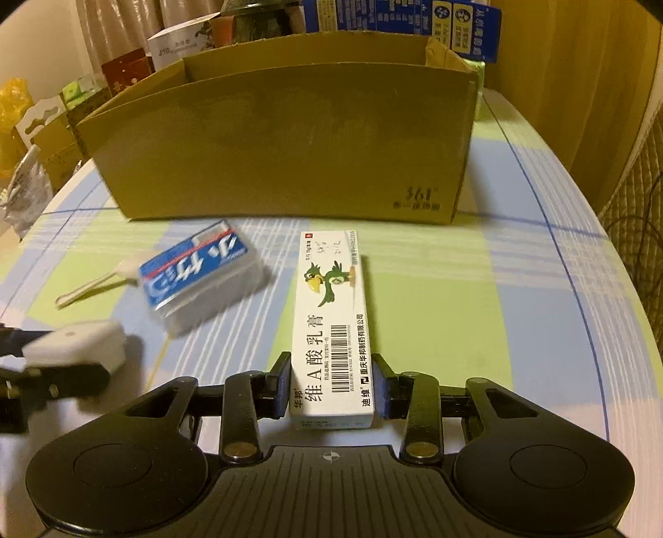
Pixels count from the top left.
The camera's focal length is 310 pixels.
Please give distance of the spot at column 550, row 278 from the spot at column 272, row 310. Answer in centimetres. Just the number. 21.1
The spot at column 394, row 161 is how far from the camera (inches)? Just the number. 7.8
